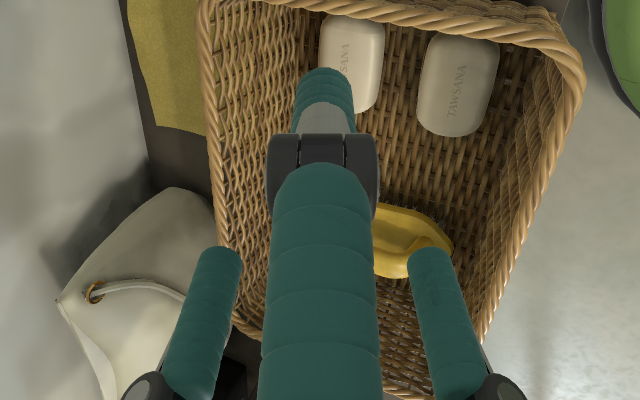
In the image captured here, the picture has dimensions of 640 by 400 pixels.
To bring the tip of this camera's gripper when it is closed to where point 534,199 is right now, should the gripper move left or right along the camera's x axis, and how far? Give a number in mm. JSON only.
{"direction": "right", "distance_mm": 131}

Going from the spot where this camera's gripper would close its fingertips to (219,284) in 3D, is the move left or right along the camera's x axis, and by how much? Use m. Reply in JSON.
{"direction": "left", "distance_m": 0.030}

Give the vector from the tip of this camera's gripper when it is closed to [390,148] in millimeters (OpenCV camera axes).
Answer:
(67, -59, 324)

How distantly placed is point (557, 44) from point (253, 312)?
395mm

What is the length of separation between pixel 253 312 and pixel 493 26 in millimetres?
382

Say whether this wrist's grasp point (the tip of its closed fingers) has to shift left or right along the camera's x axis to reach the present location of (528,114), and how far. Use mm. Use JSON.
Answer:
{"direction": "right", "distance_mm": 155}

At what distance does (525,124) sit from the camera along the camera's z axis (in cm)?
36.3

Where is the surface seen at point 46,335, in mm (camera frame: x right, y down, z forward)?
(-318, 157, 551)

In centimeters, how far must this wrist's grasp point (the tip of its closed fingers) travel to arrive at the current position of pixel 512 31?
18.1

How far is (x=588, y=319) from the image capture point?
1087 millimetres

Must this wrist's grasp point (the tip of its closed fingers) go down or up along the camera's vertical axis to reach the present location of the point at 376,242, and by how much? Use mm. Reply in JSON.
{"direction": "down", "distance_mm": 33}

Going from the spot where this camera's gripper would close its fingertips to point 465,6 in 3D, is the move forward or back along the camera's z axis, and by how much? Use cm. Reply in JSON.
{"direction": "forward", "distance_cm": 16.4}

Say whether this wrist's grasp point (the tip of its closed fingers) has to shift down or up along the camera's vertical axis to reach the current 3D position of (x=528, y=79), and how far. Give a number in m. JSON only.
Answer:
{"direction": "up", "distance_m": 0.104}

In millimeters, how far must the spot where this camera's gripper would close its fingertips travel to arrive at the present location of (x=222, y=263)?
33

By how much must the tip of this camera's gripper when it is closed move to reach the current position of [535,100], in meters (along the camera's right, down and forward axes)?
(0.156, -0.082, 0.213)

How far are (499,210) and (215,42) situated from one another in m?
0.26

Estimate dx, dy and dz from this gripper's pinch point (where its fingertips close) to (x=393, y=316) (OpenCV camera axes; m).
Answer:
(0.080, 0.118, 0.390)

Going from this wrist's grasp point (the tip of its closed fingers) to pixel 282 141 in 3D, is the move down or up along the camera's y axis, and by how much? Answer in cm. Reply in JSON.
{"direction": "up", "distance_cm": 1.8}

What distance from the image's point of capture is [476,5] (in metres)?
0.31

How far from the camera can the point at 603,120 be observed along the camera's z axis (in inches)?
33.43
